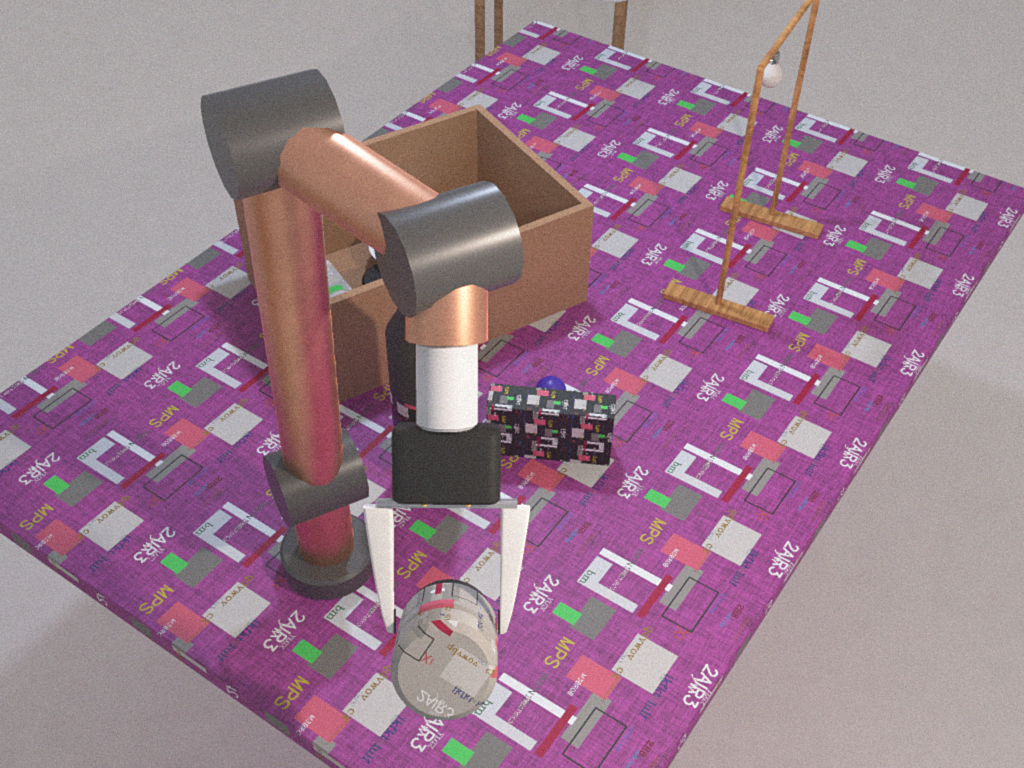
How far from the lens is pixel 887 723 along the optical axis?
2089mm

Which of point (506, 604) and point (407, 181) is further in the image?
point (506, 604)

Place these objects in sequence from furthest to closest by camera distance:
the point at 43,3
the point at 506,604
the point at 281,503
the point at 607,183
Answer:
the point at 43,3
the point at 607,183
the point at 281,503
the point at 506,604

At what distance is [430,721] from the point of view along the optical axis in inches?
48.01

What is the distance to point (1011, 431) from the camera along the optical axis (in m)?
2.60

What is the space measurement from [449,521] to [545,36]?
1.20 meters

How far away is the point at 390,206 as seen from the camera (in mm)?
863

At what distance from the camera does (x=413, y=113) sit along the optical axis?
2054 mm

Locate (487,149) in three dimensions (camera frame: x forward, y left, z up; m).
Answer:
(1.769, 0.037, 0.355)

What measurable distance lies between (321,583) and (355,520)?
3.65 inches

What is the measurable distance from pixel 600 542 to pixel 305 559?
0.35 meters

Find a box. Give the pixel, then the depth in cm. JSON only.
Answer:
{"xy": [553, 423], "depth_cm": 143.1}

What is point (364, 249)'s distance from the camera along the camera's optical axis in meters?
1.77

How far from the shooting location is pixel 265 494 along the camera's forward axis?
1.43 meters

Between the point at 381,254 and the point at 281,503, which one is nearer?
the point at 381,254

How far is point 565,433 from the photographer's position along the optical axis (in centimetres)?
144.1

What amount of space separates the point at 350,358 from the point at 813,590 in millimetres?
1203

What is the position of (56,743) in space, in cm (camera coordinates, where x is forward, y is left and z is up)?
(204.1, 79.6, -62.8)
